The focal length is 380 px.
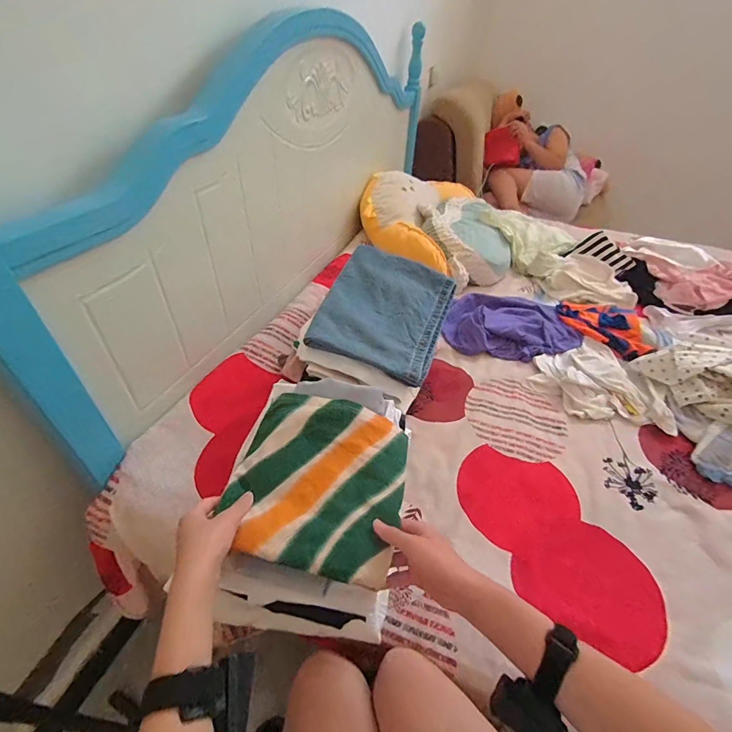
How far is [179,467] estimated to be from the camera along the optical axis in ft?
2.24

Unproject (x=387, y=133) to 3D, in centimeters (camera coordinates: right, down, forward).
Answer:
(8.3, -90.0, 145.9)

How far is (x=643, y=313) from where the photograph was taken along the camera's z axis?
120.6cm

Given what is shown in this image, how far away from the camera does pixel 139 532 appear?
612 millimetres

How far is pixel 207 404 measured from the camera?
2.520ft

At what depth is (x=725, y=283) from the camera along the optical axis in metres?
1.22

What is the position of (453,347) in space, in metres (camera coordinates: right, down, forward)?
(0.241, -0.051, 1.036)

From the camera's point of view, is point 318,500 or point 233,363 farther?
point 233,363

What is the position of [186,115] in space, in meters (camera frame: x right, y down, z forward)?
(-0.302, -0.422, 0.635)

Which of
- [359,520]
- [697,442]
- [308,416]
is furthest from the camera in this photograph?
[697,442]

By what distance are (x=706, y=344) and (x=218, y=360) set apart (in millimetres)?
1175

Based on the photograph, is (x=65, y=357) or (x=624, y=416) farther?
(x=624, y=416)

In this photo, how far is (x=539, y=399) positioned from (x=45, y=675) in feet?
3.91

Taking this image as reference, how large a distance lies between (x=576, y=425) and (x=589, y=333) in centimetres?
33.9

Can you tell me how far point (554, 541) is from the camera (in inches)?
25.85

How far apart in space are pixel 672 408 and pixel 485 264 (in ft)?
2.16

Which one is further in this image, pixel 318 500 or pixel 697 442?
pixel 697 442

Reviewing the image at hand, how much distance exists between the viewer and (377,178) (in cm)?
139.0

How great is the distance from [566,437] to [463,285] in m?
0.59

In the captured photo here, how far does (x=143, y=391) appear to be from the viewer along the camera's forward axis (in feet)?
2.27

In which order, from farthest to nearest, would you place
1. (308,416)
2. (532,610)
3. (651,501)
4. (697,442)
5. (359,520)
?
(697,442) > (651,501) > (308,416) > (359,520) > (532,610)

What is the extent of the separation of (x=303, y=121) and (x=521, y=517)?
1012mm

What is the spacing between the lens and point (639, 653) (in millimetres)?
530
